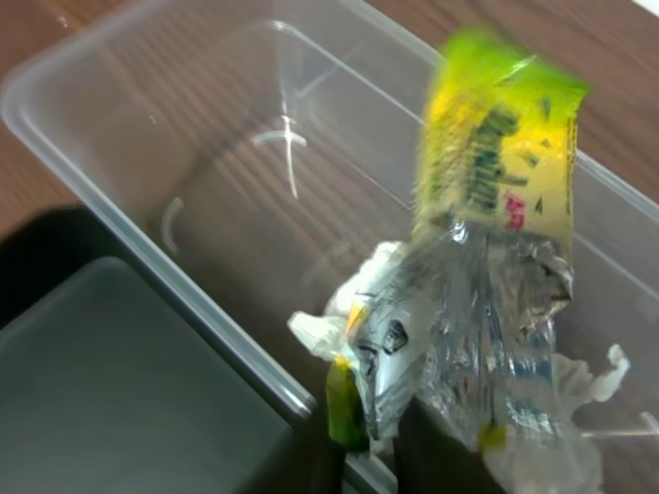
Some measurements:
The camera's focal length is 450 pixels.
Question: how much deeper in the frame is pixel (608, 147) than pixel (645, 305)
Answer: 10.6 centimetres.

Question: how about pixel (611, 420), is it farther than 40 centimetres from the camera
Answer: No.

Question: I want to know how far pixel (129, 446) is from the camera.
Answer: 19.9 centimetres.

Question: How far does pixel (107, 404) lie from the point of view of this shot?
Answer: 20.6 centimetres.

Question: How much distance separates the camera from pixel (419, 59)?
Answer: 17.6 centimetres.

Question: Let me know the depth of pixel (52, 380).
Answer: 20.9 centimetres.

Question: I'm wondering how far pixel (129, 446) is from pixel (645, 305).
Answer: 22.8 centimetres.

